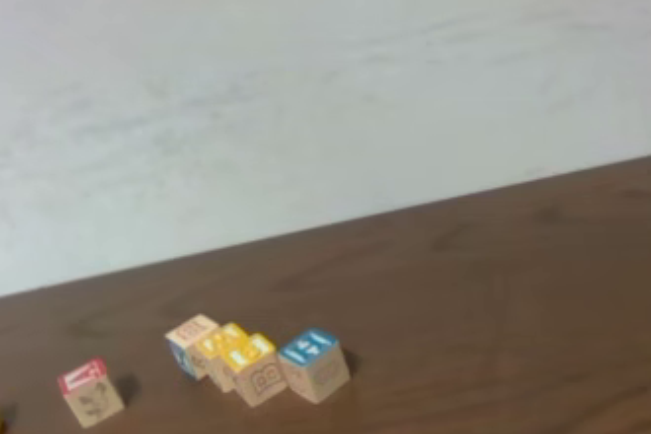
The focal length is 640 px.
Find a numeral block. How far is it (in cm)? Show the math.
Position in the image: (312, 360)
Endpoints: (296, 338), (333, 393)
Size in pixels = √((333 - 296)² + (393 - 338)²) = 66 px
Actual size ≈ 4.1 cm
Depth = focal length · actual size / size in pixels = 640 · 4.1 / 66 = 39.8 cm
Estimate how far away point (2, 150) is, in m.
0.58
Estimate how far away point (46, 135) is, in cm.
57.4
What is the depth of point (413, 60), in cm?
53.8
